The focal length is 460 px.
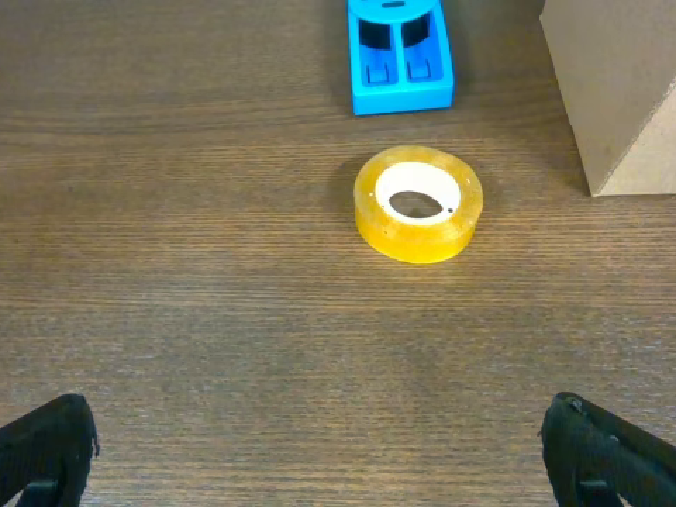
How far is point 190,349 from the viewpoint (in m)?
0.20

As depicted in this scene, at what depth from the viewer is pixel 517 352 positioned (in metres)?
0.19

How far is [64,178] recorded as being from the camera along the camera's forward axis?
25.1cm

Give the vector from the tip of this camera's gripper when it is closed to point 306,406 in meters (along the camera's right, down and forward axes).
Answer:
(-0.009, 0.027, 0.088)

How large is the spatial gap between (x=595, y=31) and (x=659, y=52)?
5.5cm

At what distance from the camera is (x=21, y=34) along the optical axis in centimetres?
31.9

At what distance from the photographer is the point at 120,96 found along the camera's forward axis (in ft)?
0.91

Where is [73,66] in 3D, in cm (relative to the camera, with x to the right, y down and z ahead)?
(-17.6, -12.4, 29.7)

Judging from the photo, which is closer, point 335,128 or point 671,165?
point 671,165

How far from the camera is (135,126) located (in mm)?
265

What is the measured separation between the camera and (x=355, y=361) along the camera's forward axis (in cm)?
19.0

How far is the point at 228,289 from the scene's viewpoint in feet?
0.69

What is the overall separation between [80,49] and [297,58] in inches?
6.03

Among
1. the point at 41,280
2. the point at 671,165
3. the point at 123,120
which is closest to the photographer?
the point at 671,165

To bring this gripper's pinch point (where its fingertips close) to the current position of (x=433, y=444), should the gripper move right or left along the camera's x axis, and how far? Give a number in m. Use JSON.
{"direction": "right", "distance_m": 0.040}

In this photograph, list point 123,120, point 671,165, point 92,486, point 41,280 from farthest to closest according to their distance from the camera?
point 123,120 → point 41,280 → point 671,165 → point 92,486

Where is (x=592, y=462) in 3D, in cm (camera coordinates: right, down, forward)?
(4.5, 3.7, 8.1)

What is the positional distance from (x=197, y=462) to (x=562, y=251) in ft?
0.58

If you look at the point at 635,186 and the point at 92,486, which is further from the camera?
the point at 635,186

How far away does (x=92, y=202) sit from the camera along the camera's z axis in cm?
24.1

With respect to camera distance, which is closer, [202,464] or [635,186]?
[202,464]

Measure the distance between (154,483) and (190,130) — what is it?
0.598ft

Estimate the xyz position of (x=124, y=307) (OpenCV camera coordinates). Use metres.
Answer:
(-0.099, 0.025, 0.209)

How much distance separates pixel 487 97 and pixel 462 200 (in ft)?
0.28

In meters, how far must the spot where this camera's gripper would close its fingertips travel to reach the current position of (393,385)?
0.10

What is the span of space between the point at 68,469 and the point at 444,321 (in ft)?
0.48

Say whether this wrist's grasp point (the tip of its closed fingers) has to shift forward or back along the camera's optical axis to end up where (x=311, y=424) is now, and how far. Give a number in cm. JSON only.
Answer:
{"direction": "forward", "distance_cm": 8.4}
